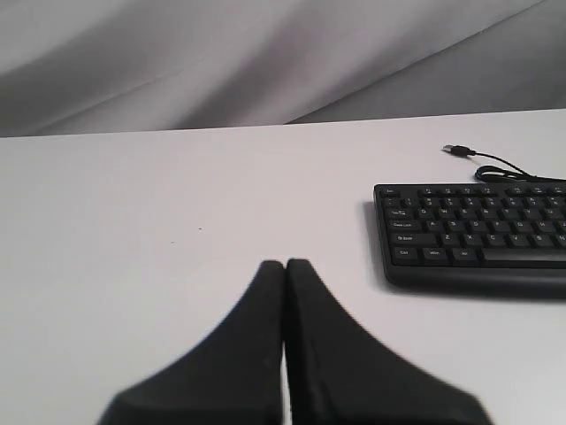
what depth is the keyboard at (473, 234) at
Answer in inches.
Roughly 14.8 inches.
what depth is the point at (261, 35) at
Answer in inches.
Roughly 28.4 inches.
what depth is the point at (110, 180) at
Answer in inches.
Roughly 21.6 inches.
